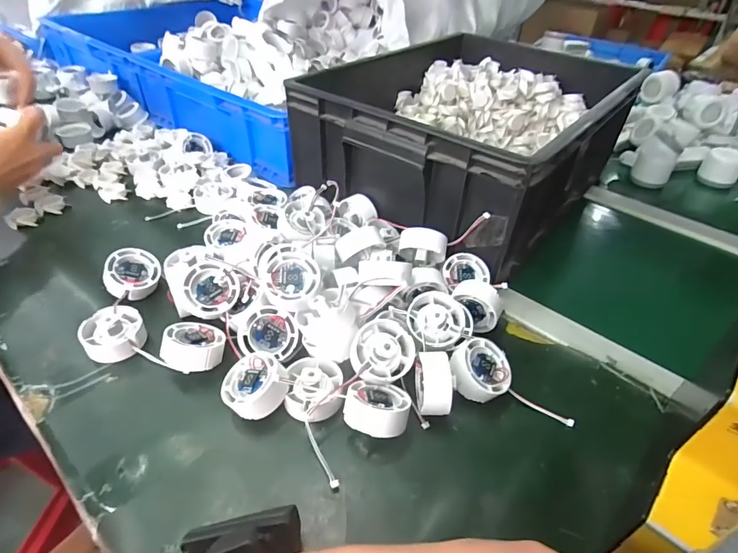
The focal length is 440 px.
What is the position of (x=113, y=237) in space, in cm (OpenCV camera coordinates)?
(-34.4, -5.2, 58.5)

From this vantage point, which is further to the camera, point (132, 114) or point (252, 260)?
point (132, 114)

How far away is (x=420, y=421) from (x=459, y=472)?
55 millimetres

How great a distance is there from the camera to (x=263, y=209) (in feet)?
1.804

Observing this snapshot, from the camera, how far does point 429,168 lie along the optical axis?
0.486m

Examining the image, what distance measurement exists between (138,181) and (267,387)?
47.5 cm

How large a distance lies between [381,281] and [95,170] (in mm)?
547

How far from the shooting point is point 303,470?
13.77 inches

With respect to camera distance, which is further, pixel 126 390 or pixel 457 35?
pixel 457 35

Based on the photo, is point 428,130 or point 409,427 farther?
point 428,130

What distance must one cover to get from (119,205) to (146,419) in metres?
0.388

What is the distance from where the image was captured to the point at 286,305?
42.6 centimetres

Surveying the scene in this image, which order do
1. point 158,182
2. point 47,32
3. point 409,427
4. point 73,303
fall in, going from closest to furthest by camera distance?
1. point 409,427
2. point 73,303
3. point 158,182
4. point 47,32

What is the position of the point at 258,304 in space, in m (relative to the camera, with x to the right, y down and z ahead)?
(-0.111, 0.028, 0.440)

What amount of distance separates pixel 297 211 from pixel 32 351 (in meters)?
0.302

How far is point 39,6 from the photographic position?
0.967 m

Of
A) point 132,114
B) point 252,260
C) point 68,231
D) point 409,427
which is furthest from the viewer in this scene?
point 132,114

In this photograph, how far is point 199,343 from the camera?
15.81 inches

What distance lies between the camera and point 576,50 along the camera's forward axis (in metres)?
1.211

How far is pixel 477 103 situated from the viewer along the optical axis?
28.94 inches

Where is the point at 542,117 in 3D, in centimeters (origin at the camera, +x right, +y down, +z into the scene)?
(29.9, -27.4, 74.7)

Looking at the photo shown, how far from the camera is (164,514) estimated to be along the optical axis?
320 mm

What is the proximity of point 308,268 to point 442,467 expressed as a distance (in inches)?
8.44
